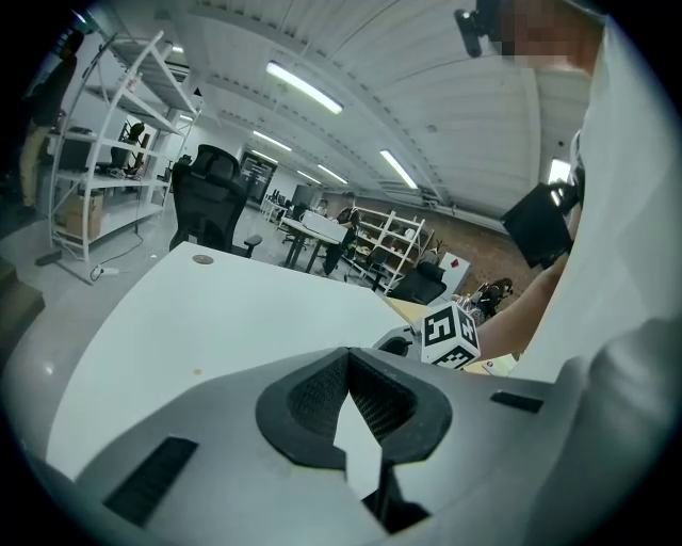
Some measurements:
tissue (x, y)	Not in view.
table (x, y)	(212, 310)
